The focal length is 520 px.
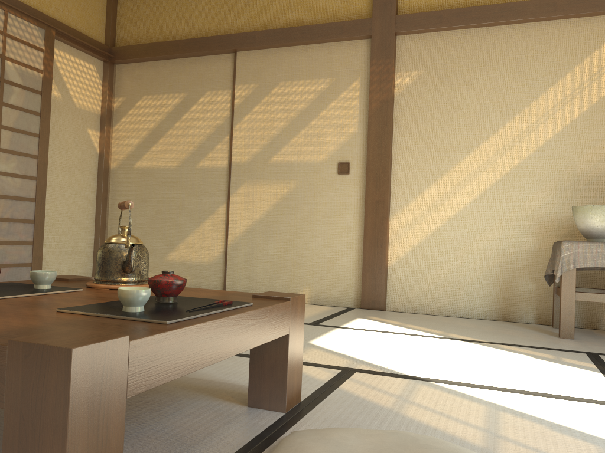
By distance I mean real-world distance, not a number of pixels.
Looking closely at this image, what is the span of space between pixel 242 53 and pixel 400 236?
219 cm

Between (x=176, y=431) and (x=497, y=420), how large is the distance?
3.13 feet

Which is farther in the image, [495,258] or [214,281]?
[214,281]

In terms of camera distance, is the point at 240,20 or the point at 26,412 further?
the point at 240,20

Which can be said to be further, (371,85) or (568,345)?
(371,85)

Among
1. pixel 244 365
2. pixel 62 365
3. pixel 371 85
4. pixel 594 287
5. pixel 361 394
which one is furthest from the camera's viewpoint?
pixel 371 85

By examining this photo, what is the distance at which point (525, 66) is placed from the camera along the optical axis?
3902mm

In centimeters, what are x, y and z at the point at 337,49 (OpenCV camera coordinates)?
(29, -150, 444)

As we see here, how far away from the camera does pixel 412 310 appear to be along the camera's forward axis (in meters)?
4.12

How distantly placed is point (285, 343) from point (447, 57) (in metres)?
3.25

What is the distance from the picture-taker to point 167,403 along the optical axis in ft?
5.36

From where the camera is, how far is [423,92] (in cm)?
416

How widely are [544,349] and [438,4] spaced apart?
278cm

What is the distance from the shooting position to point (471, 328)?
11.1ft

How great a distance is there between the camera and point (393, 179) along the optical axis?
4.22 meters

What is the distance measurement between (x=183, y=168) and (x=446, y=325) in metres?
2.82

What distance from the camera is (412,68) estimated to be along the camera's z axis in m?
4.20

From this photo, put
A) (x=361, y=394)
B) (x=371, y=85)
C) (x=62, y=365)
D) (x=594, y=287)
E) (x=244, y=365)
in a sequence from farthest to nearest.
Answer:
(x=371, y=85), (x=594, y=287), (x=244, y=365), (x=361, y=394), (x=62, y=365)

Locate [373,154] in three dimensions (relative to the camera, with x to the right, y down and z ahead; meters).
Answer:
(0.57, -0.58, 4.21)

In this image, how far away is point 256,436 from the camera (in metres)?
1.39

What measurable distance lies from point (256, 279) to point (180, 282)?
329 cm

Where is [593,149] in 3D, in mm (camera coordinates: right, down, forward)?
(2065, -547, 3719)

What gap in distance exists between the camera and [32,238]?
14.3 feet
